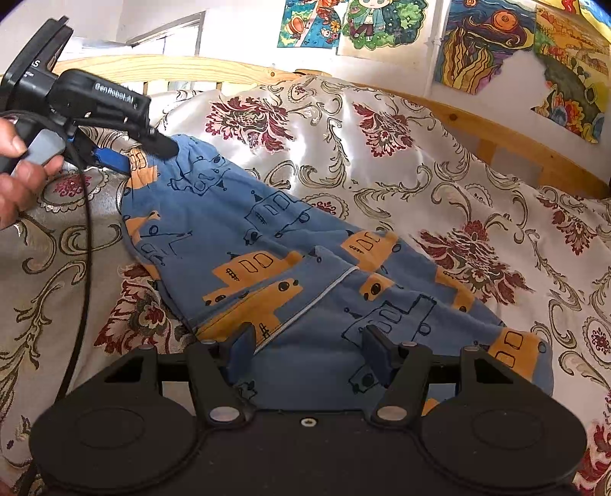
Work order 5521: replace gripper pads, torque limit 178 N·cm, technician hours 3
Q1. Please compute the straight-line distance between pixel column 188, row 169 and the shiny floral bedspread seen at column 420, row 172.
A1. 34.6 cm

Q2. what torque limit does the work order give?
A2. 178 N·cm

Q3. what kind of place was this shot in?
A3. a room, on a bed

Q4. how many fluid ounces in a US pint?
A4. 16 fluid ounces

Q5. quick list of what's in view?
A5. blue patterned garment, bedspread, grippers, hand, wall pictures, wooden rail

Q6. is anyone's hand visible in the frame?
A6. Yes, part of a hand shows at the left edge.

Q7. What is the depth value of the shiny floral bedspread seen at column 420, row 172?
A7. 42.3 cm

